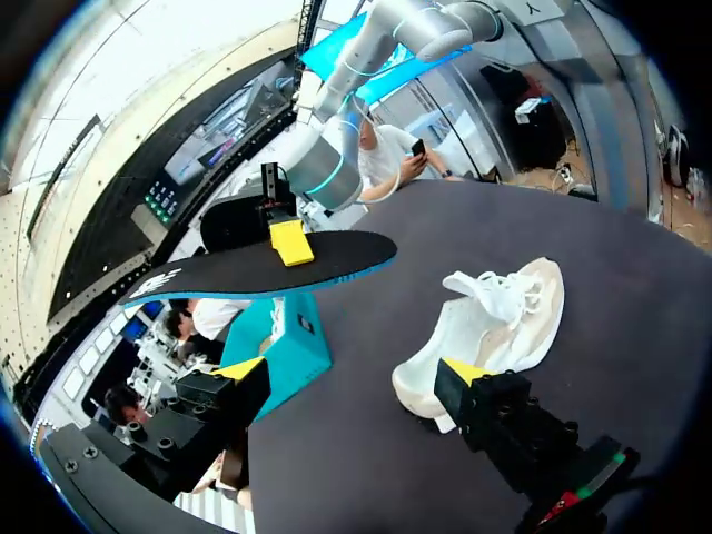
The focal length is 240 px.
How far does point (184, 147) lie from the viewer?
4444mm

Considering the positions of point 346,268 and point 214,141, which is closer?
point 346,268

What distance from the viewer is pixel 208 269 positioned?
6.52 inches

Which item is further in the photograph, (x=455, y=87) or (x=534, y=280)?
(x=455, y=87)

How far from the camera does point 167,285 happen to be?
145mm

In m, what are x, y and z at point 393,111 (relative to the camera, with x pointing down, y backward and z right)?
(-2.972, -3.583, 0.732)

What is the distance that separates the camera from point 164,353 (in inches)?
163.66

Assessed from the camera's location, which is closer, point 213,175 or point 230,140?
point 230,140

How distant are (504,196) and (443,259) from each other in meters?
0.250

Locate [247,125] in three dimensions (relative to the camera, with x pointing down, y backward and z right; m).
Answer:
(-3.931, -4.922, -2.833)

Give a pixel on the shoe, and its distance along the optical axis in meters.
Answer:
[490, 327], 0.222 meters

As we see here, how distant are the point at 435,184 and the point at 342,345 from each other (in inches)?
26.36

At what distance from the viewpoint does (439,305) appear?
42.5 centimetres

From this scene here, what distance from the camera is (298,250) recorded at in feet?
0.546

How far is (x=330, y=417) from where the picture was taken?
39.1 centimetres

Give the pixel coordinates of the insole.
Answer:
(257,273)

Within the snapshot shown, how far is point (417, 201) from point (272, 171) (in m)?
0.692

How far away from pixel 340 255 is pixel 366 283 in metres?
0.486

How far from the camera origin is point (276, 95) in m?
4.703
